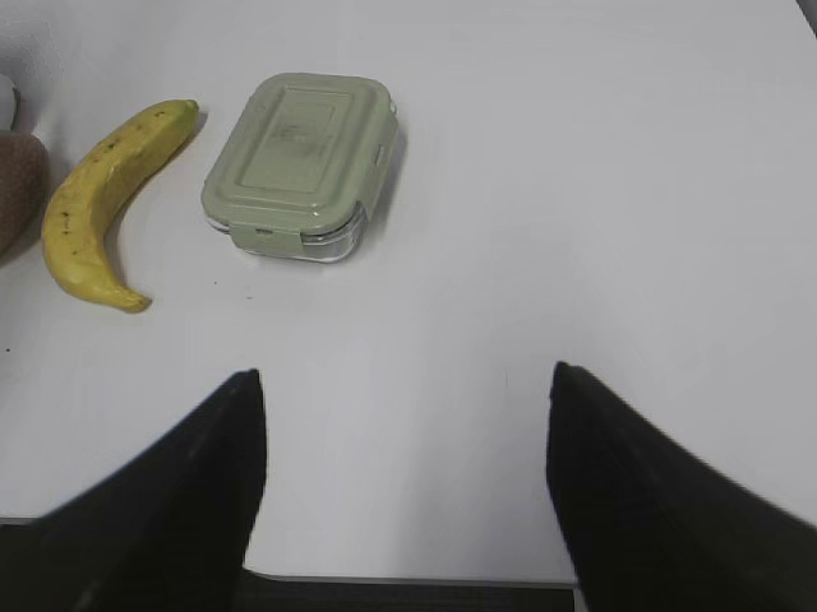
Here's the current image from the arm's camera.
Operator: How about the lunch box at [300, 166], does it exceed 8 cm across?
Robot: yes
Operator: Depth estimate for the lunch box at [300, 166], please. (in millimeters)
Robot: 395
